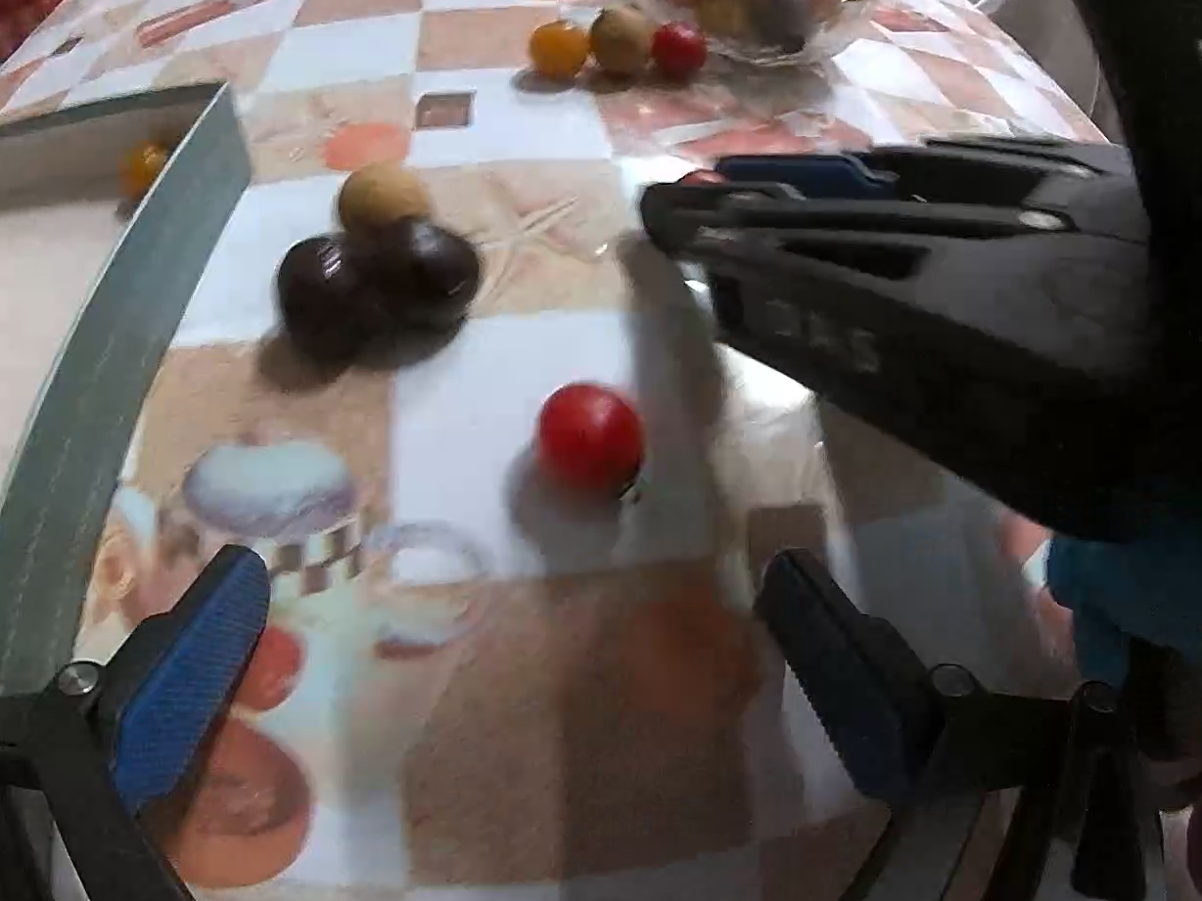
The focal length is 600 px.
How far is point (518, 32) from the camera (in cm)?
23.3
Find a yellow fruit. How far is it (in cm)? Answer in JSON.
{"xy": [560, 47], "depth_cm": 19.8}
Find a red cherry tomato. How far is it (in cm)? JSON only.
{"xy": [587, 431], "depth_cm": 11.3}
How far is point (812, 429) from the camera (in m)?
0.131
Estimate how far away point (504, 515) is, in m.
0.122
